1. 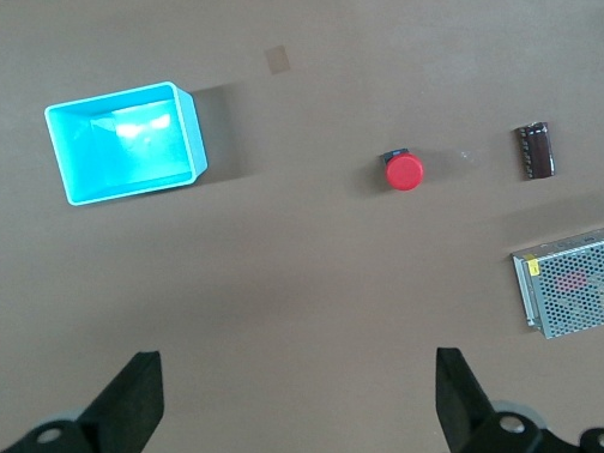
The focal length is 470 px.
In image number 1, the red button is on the right.
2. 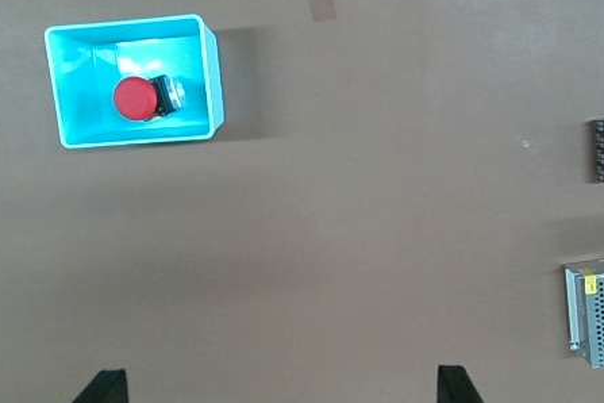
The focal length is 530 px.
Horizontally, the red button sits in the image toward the left.
